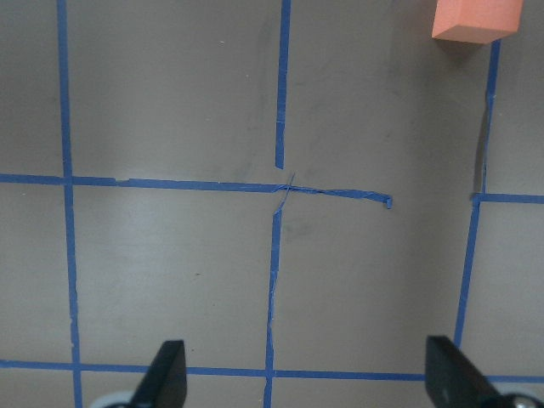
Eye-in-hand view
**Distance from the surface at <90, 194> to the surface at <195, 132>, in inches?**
~5.7 in

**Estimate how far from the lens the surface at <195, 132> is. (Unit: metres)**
~0.450 m

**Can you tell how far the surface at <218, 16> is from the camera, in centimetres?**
~42.8 cm

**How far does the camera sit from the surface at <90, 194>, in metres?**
~0.461 m

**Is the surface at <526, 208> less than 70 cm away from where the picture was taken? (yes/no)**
yes

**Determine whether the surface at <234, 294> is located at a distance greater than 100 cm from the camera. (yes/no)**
no

